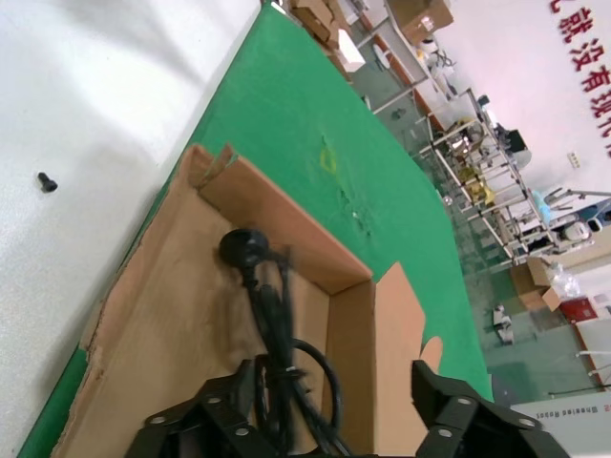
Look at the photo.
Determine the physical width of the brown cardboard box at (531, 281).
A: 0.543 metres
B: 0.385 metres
B
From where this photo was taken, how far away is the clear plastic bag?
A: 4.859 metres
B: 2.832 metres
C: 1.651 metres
A
